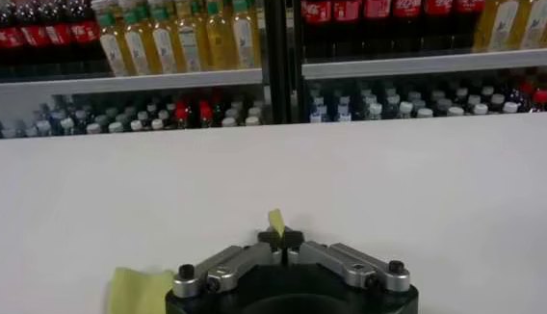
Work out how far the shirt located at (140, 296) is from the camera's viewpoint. 19.3 centimetres.
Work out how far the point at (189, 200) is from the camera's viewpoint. 26.9 centimetres.
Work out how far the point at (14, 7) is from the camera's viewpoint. 83.8 centimetres.
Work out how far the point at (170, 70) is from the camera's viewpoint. 87.1 centimetres.
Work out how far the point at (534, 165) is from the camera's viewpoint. 27.3 centimetres.
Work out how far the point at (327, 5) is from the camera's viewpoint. 76.8 centimetres.
